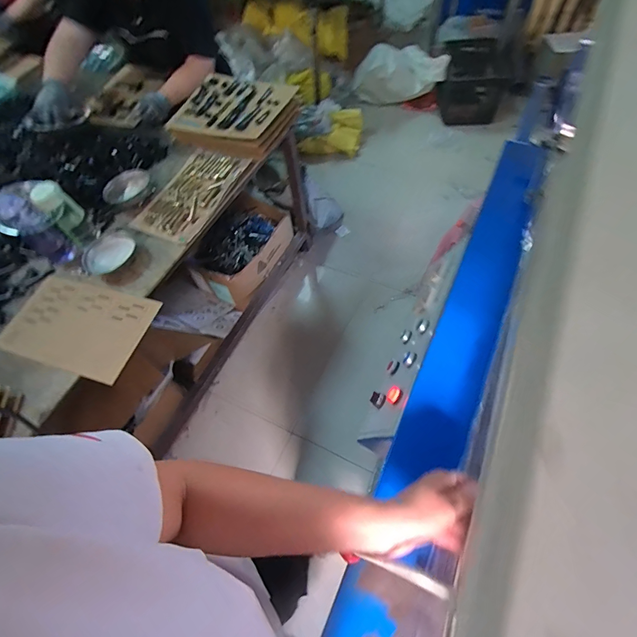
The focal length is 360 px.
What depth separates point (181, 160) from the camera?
126.8 cm

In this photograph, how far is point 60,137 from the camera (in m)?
1.232

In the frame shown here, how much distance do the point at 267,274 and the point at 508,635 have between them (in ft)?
5.470

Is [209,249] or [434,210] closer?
[209,249]

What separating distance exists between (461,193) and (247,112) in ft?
4.345

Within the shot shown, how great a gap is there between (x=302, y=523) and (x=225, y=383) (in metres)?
1.370

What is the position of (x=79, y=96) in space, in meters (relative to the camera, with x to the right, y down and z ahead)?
(-1.016, -0.942, 1.530)

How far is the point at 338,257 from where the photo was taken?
2.041m

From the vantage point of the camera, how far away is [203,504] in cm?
35.7

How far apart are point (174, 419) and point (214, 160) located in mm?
1019

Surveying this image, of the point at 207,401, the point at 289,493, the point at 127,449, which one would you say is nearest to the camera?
the point at 127,449

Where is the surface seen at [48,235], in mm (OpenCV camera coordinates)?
(-784, -241, 1047)

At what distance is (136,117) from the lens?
4.561 ft

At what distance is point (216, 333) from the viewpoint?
163.5 cm

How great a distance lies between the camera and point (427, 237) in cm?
200.0

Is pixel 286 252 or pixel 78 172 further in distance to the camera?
pixel 286 252

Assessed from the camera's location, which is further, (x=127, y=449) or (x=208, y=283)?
(x=208, y=283)

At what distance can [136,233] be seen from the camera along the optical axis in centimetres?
109.2

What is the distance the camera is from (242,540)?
36.2 centimetres

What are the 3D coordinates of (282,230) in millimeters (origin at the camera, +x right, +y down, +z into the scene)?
(-175, -427, 1742)

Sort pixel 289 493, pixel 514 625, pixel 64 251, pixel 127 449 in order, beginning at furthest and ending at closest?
pixel 64 251, pixel 289 493, pixel 127 449, pixel 514 625

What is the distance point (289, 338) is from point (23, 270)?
3.431 ft

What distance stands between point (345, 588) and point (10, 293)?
117.8 cm
